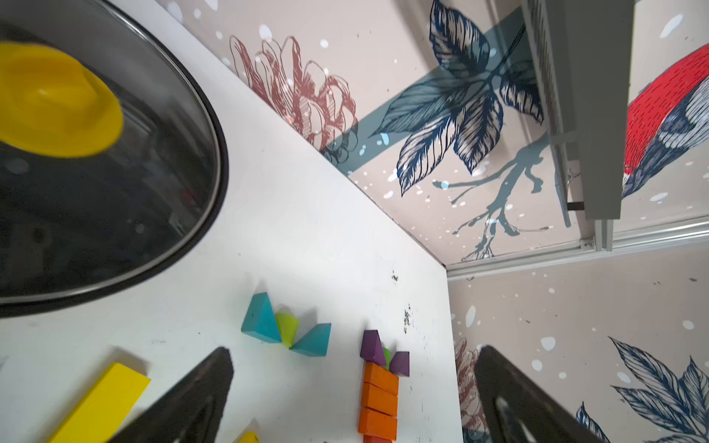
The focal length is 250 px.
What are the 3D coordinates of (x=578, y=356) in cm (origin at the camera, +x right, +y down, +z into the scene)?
(54.8, 31.7, 60.3)

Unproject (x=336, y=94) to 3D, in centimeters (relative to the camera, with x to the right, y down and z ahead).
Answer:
(-2.9, -19.5, 42.6)

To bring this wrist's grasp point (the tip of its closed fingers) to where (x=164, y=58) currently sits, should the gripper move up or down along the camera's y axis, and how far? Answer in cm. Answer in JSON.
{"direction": "up", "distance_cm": 15.3}

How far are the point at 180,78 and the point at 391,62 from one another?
30.1 cm

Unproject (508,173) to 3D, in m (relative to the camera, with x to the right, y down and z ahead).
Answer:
(0.340, -0.088, 0.544)

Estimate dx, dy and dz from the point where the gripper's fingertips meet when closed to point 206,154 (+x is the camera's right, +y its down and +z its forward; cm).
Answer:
(-10.9, -9.4, 9.0)

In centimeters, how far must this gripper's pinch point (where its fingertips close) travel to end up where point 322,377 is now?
30.3

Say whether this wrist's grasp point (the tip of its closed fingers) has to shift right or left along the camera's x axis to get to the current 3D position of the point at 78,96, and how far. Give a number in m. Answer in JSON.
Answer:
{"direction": "left", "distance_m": 0.116}

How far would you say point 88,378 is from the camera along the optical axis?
0.614 ft

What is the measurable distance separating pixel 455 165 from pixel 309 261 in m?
0.37

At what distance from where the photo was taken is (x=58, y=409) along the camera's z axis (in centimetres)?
17.3

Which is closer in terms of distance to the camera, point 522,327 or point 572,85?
point 572,85

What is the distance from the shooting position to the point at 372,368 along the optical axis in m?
0.42

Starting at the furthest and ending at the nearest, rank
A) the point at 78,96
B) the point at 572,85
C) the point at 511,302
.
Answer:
the point at 511,302, the point at 572,85, the point at 78,96

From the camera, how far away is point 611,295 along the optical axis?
61.8cm

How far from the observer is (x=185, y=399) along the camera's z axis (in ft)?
0.23

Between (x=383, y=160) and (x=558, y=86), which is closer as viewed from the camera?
(x=558, y=86)

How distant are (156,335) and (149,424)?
8.39 inches

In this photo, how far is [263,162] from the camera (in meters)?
0.37

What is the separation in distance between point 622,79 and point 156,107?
369 millimetres

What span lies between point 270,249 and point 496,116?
43.2 centimetres

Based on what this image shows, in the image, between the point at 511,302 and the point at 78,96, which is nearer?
the point at 78,96

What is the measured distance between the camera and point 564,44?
197 mm

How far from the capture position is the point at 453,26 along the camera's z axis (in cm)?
33.9

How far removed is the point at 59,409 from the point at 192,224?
0.16m

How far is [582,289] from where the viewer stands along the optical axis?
660mm

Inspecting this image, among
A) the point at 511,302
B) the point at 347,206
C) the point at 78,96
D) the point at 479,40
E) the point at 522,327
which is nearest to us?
the point at 78,96
